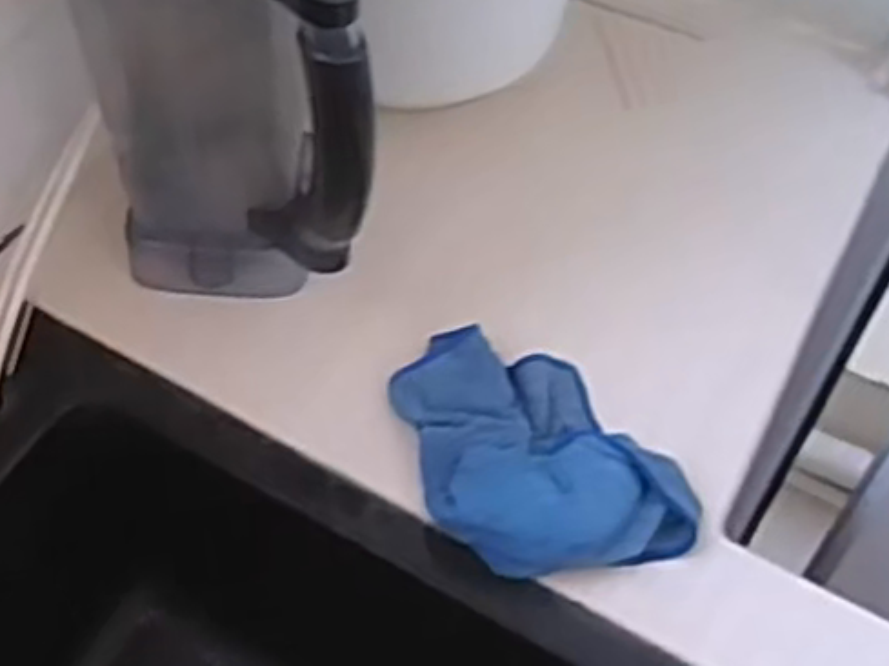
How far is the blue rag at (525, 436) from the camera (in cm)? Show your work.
Edge pixels: (434, 336), (668, 560)
True size ≈ 17.0 cm
Size in pixels = √((668 − 434)² + (560 − 336)²) = 324 px
Focal length ≈ 1250 px
Distance = focal length × true size ÷ size in pixels = 1250 × 17.0 ÷ 324 = 65.6 cm
